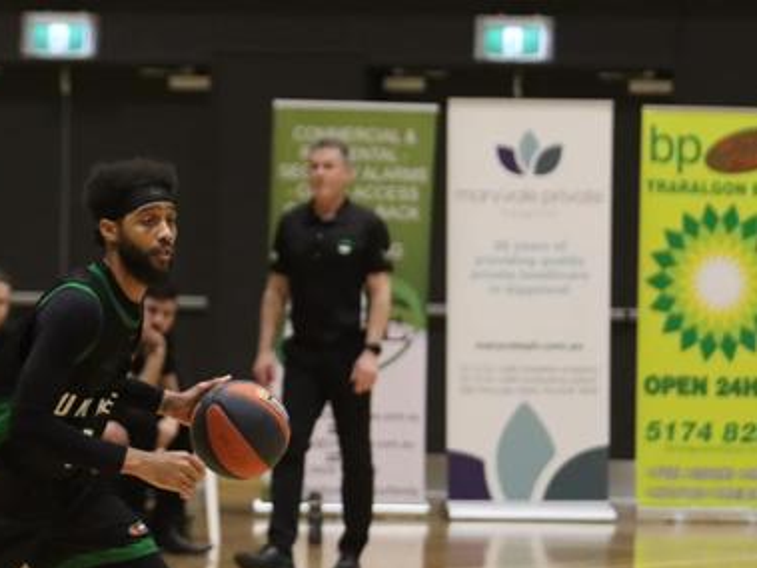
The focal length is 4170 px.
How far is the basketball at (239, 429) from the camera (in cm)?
935.9
